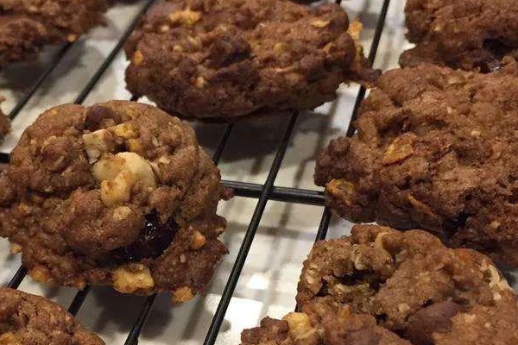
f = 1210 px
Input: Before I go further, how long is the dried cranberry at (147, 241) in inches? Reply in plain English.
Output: 0.6in or so.
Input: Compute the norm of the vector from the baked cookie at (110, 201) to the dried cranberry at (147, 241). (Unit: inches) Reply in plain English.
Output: It's about 0.5in.
